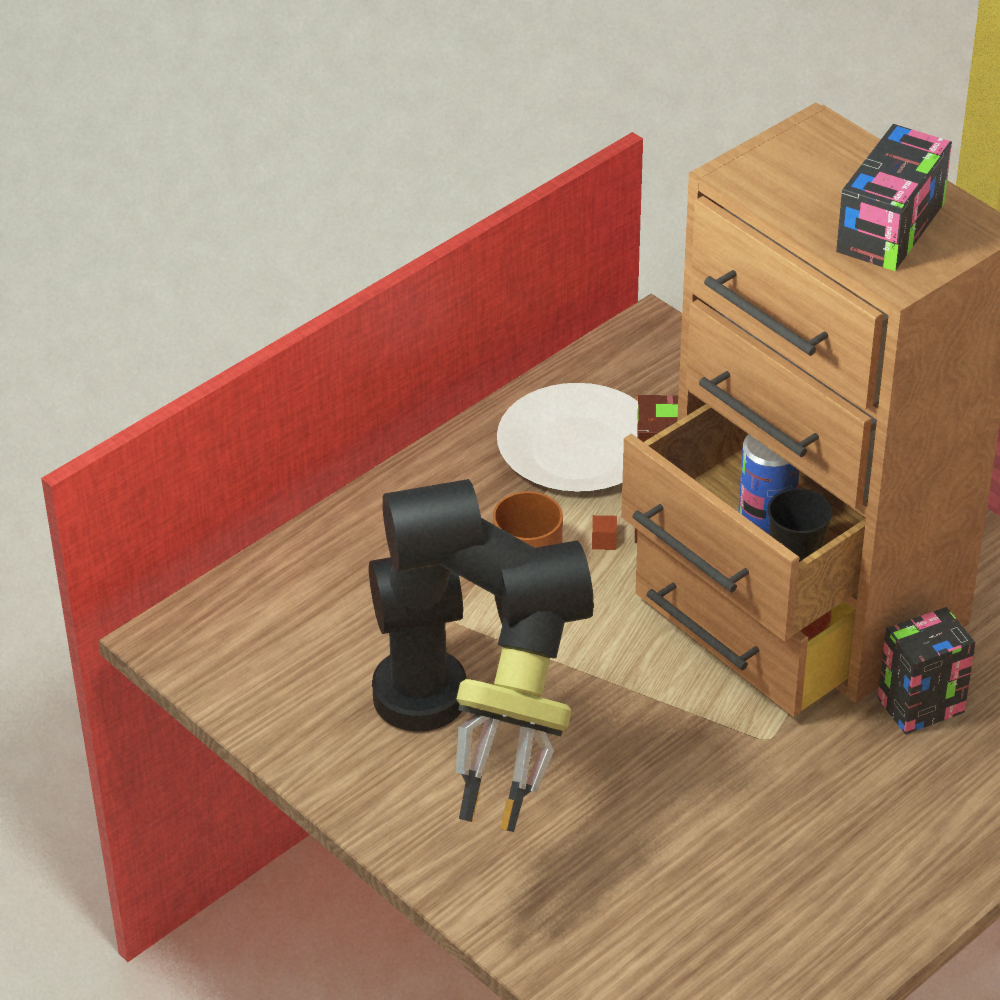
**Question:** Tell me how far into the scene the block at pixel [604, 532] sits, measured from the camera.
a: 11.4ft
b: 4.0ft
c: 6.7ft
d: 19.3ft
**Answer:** a

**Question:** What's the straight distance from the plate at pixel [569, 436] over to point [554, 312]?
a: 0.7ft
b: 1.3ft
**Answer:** a

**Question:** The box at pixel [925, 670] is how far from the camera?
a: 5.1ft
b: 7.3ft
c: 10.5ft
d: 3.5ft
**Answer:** c

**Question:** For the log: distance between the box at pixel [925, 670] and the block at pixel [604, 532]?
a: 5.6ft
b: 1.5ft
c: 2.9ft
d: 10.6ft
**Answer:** b

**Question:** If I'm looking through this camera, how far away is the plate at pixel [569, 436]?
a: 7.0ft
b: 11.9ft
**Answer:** b

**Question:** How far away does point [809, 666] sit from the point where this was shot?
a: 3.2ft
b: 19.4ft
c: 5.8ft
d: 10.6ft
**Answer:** d

